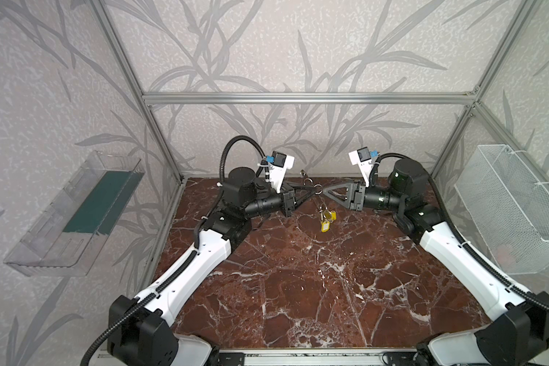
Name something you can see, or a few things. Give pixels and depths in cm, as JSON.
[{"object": "white wire mesh basket", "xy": [519, 234], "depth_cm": 79.0}]
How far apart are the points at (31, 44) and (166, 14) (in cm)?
34.8
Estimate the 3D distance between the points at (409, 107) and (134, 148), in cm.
103.7
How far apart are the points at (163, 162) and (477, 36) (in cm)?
123.9
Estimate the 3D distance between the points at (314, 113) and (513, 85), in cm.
64.4
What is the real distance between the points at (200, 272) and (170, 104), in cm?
77.0
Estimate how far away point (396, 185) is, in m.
0.58
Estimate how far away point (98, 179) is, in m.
0.78
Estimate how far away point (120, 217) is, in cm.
69.2
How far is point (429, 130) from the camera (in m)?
1.11
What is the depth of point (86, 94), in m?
0.74
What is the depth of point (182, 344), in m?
0.53
